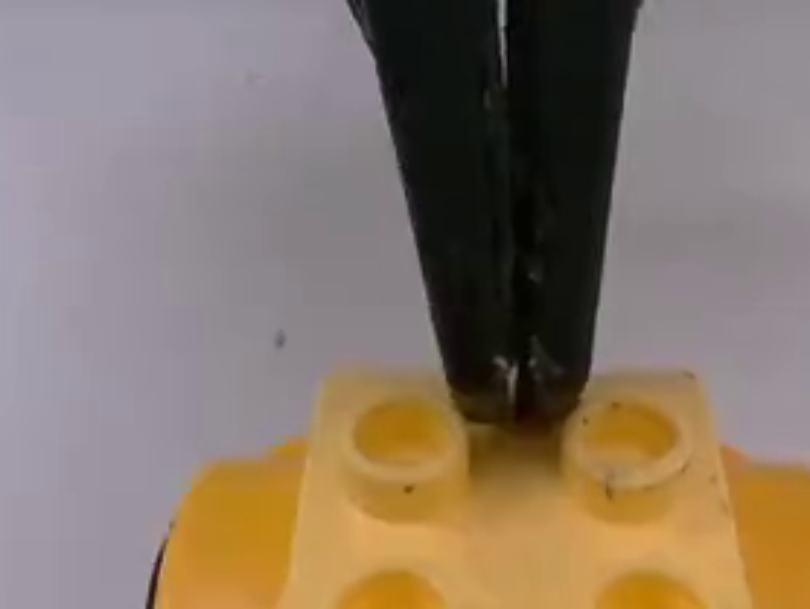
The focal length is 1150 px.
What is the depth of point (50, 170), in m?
0.182
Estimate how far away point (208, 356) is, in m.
0.152
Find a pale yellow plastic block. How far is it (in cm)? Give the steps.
Pixel: (508, 604)
Edges: (288, 574), (743, 571)
Size in pixels = √((743 - 288)² + (574 - 571)²) = 455 px
Actual size ≈ 3.4 cm
Depth = focal length · actual size / size in pixels = 1150 · 3.4 / 455 = 8.6 cm
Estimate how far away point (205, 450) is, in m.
0.140
